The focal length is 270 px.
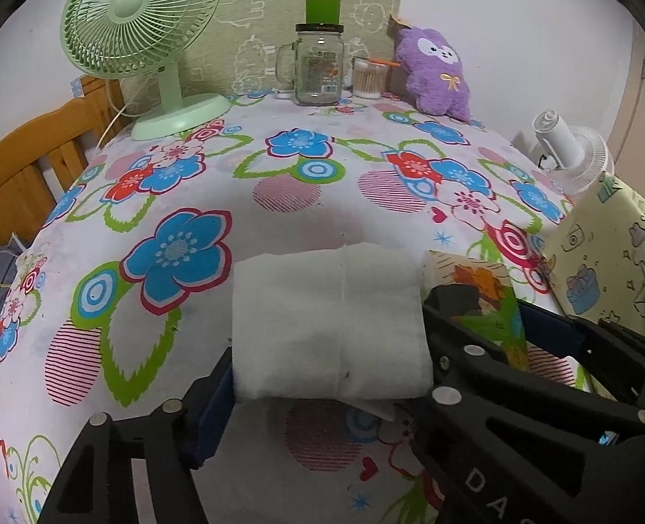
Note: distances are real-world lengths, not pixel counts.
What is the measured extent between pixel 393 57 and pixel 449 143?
302 millimetres

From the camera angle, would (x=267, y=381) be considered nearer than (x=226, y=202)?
Yes

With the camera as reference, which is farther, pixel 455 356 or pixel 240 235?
pixel 240 235

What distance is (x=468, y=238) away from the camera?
18.7 cm

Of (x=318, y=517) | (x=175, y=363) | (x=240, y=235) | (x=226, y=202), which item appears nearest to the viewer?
(x=318, y=517)

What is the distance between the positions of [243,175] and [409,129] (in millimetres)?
244

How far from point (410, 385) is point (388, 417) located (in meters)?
0.029

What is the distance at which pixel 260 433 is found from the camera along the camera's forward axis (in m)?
0.098

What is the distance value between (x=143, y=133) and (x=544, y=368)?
1.701 ft

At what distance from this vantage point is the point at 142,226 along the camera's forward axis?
183mm

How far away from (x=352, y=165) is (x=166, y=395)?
0.766ft

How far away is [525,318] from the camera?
0.367ft

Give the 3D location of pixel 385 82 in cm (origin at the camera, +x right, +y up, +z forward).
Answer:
(13.2, 38.1, 47.6)

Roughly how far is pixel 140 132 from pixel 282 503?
463mm

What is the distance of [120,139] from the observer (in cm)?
33.9

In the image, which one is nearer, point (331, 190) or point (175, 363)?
point (175, 363)

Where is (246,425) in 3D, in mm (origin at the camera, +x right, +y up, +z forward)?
(-33, -70, 100)

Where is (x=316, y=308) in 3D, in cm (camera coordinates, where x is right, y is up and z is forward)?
(-0.2, -1.7, 9.8)

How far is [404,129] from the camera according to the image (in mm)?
333

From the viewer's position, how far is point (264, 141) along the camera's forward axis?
28.0cm

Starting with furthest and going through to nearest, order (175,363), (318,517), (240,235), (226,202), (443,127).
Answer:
(443,127)
(226,202)
(240,235)
(175,363)
(318,517)

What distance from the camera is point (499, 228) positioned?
200 millimetres

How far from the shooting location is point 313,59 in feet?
1.067
